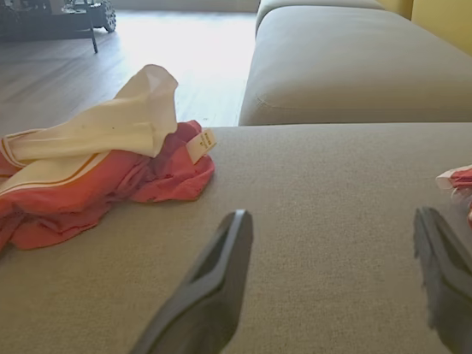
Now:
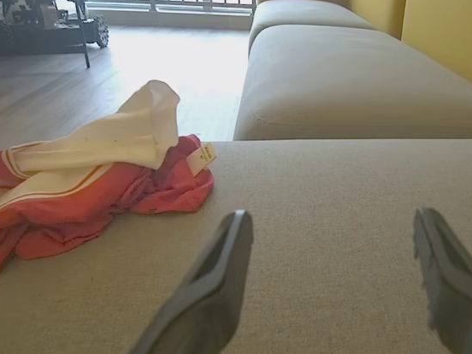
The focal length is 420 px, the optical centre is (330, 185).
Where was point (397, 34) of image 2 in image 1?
[406, 14]
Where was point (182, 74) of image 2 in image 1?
[189, 59]
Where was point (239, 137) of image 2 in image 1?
[244, 122]
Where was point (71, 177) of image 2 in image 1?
[67, 166]
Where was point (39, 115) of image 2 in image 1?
[48, 101]
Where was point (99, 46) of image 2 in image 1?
[107, 31]
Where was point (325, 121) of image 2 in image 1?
[331, 105]
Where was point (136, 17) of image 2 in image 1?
[143, 1]
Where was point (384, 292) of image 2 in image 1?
[387, 284]
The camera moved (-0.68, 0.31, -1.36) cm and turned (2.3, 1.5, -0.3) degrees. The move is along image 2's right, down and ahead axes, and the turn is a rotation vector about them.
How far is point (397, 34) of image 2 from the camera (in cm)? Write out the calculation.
Match in image 1: (406, 14)
Lens distortion: small
Corrected for the turn = (406, 14) rotated by (-2.3, -1.5, 0.3) degrees = (394, 34)
Parallax in x = 394 − 397 = -3 px, too small to triangulate
Estimated depth ≈ 185.5 cm
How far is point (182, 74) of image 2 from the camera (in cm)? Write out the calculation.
Match in image 1: (189, 59)
Lens distortion: small
Corrected for the turn = (189, 59) rotated by (-2.3, -1.5, 0.3) degrees = (179, 75)
Parallax in x = 179 − 182 = -3 px, too small to triangulate
Estimated depth ≈ 229.9 cm
